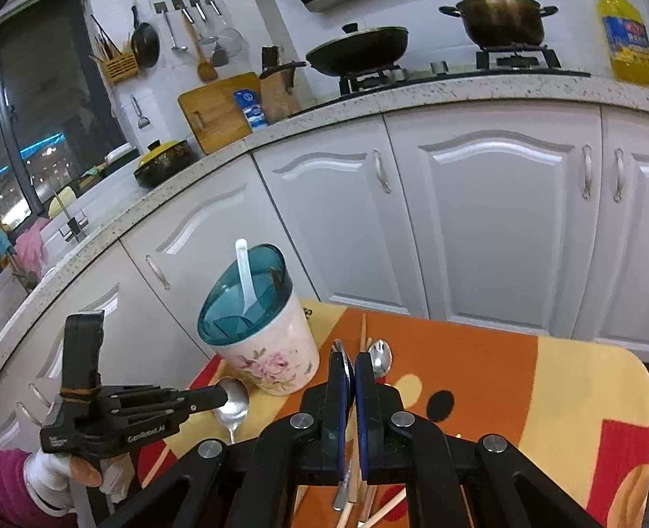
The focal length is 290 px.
1. Can you tell how far the small table at 579,392 is from the camera?
[A] 18.3 cm
[B] 11.3 cm
[C] 7.0 cm
[D] 29.6 cm
A
2. The point at 448,291 — depth?
[A] 75.5 cm
[B] 123.7 cm
A
3. Please estimate how far the small table at 579,392 lies from the point at 448,291.
[A] 125.9 cm
[B] 12.4 cm
[C] 26.9 cm
[D] 58.2 cm
D
4. Compute the depth of the point at 356,77 in camera coordinates.
[A] 73.6 cm
[B] 138.1 cm
A
5. What distance is the point at 294,425 from the camera at?
[A] 18.5 cm
[B] 11.8 cm
[C] 7.5 cm
C
6. The point at 370,205 is how far from the point at 294,425?
[A] 137.8 cm
[B] 69.4 cm
B
7. How far is the point at 438,400 from me, looking through this camera?
[A] 25.2 cm
[B] 41.5 cm
A
